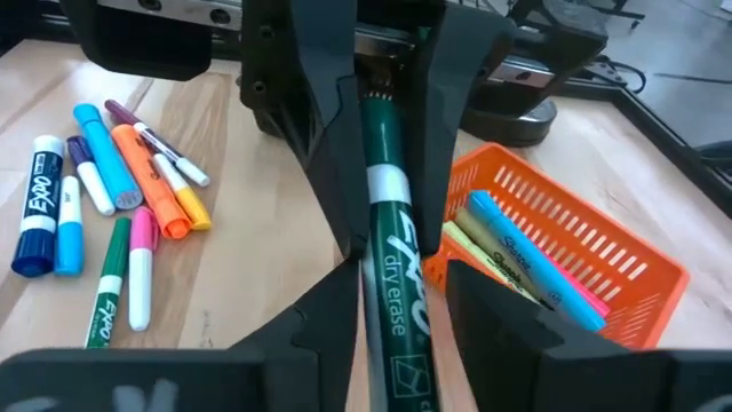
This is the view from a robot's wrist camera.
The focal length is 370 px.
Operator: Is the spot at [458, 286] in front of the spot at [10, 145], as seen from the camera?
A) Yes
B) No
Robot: A
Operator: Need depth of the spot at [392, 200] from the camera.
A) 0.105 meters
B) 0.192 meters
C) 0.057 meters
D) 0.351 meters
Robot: A
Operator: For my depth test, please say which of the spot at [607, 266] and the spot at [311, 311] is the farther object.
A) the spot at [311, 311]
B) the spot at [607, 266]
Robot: B
